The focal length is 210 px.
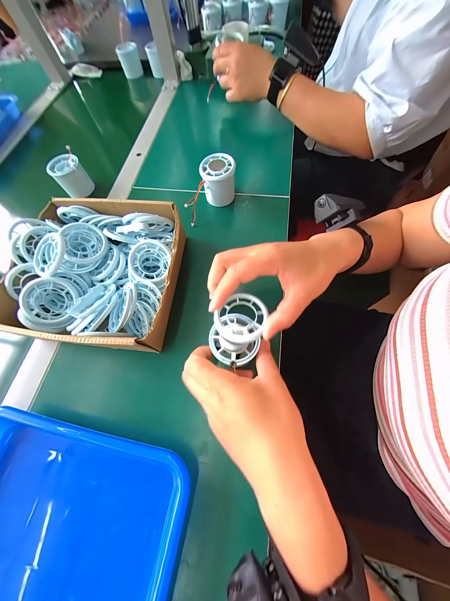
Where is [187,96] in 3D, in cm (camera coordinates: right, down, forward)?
(-9.9, -53.3, 55.2)

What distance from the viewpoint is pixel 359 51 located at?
1.351 ft

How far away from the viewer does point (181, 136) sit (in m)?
0.603

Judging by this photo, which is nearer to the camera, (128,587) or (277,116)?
(128,587)

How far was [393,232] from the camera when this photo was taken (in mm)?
308

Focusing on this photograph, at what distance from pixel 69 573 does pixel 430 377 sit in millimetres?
377

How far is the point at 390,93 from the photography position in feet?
1.117

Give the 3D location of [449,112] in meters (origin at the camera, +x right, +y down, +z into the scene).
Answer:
(0.435, -0.363, 0.408)

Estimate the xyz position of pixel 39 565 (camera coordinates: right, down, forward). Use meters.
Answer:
(-0.177, 0.252, 0.201)

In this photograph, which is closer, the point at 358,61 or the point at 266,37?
the point at 358,61

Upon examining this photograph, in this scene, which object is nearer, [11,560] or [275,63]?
[11,560]

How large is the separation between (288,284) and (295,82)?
1.339 ft

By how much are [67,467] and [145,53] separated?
890 mm

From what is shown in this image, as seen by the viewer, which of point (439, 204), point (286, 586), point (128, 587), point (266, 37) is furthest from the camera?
point (266, 37)

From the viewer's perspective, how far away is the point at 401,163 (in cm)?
53.3

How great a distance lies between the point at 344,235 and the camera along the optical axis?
246 mm

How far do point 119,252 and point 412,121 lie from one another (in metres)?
0.509

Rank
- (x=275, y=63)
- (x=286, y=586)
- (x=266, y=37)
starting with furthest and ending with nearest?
(x=266, y=37)
(x=275, y=63)
(x=286, y=586)

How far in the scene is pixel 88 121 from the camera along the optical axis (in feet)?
2.245

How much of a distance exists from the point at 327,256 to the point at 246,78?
1.402 feet

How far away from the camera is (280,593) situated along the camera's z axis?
14.1 cm

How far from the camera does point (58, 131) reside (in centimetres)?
62.9

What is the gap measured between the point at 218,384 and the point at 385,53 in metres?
0.549
